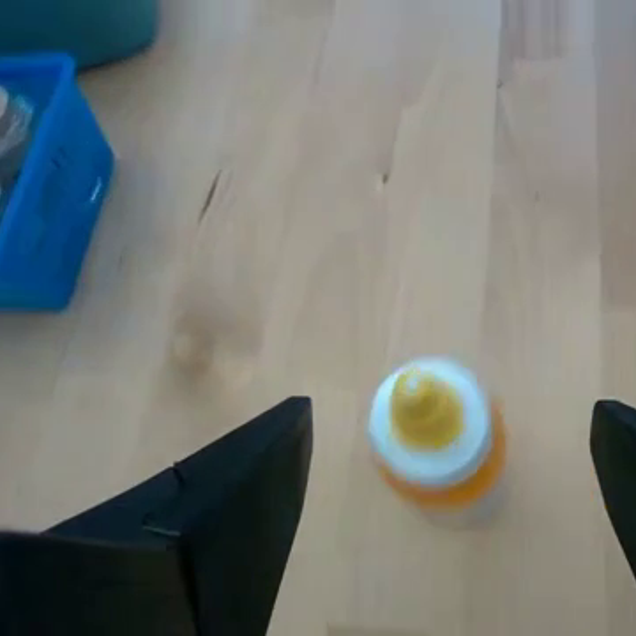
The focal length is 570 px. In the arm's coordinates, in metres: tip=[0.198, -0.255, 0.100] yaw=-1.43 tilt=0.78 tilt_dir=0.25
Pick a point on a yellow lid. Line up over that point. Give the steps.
Yellow lid: at (424, 400)
Spot straight below the gripper: (451, 437)
Gap right in the image ≈ -0.005 m
Gap up in the image ≈ 0.008 m
Image right, in the arm's axes = (cos(yaw), sin(yaw)) = (cos(-1.43), sin(-1.43)) = (0.140, -0.990)
Image up, in the arm's axes = (-sin(yaw), cos(yaw)) = (0.990, 0.140)
Move = gap right × image right + gap up × image up = -0.005 × (0.140, -0.990) + 0.008 × (0.990, 0.140) = (0.007, 0.006) m
Target = tip + move = (0.198, -0.255) + (0.007, 0.006) = (0.205, -0.249) m
Distance to move = √(0.007² + 0.006²) = 0.009 m
Lined up to begin with (within 0.02 m)? 0.009 < 0.02, so yes
